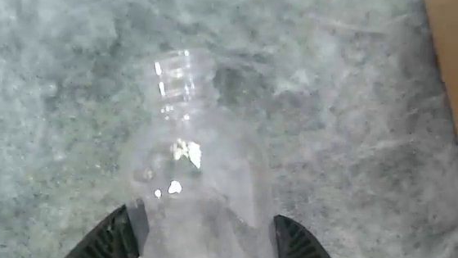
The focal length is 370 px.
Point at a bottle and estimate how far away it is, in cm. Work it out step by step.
Pixel: (197, 172)
Endpoints: (129, 214), (271, 197)
Size in the image = √((271 - 129)² + (214 - 197)²) = 143 px
Physical size ≈ 5.7 cm
Depth = focal length × physical size / size in the image = 370 × 5.7 / 143 = 14.7 cm
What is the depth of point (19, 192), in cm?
15.3
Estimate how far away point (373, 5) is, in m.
0.137
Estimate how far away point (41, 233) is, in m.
0.158
